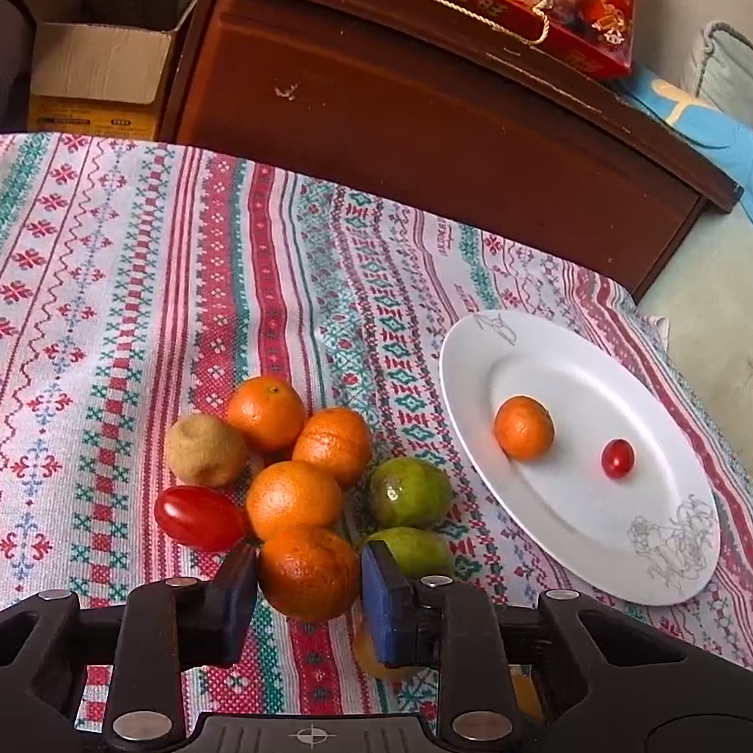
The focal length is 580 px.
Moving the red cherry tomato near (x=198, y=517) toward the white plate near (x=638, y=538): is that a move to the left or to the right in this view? right
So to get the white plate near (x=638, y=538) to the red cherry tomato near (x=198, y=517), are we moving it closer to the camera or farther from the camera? closer
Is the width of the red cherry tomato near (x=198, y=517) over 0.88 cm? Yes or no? yes
